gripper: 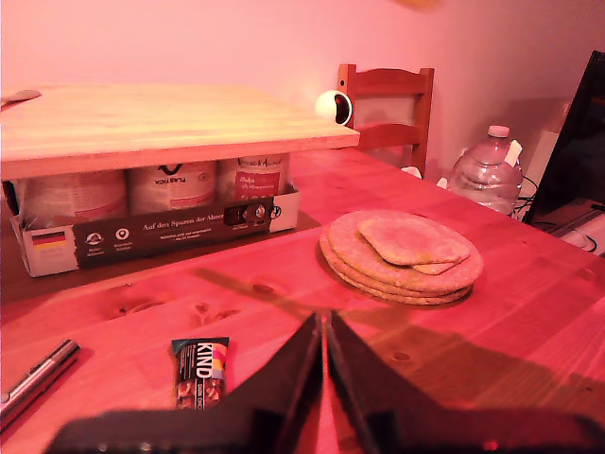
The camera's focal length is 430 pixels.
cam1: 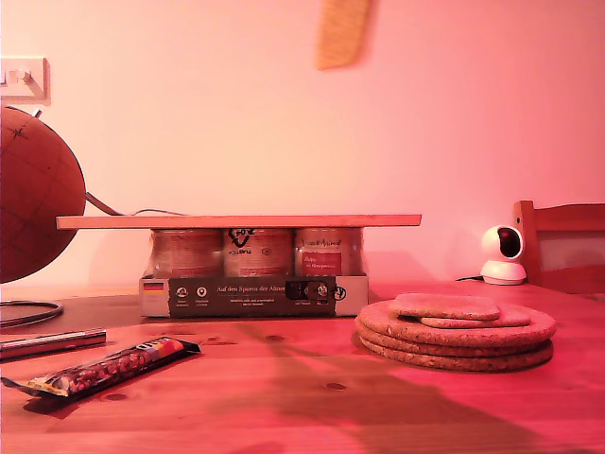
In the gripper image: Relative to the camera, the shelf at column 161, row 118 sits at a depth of 19 inches.
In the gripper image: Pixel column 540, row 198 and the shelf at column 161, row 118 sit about 49 inches from each other.
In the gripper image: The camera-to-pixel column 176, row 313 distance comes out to 16 inches.
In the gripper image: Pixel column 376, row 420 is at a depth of 3 inches.
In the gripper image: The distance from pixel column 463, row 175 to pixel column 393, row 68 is 13 inches.
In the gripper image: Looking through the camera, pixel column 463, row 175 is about 40 inches away.
